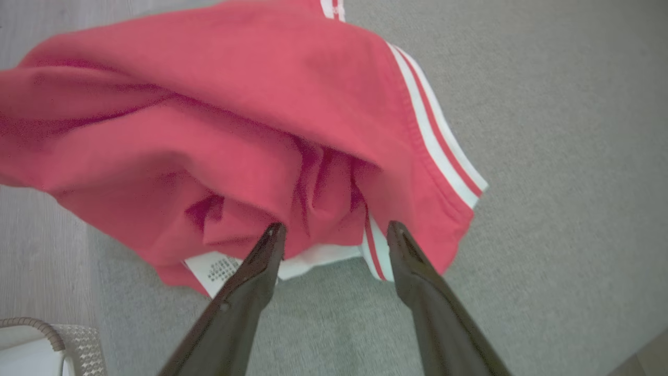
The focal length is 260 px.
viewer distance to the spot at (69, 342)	35.9 cm
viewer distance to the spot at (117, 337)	18.1 cm
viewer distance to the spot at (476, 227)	23.7 cm
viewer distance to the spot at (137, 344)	17.9 cm
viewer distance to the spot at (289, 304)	19.1 cm
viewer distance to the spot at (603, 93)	35.2 cm
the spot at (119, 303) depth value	18.7 cm
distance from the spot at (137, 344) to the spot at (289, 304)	11.0 cm
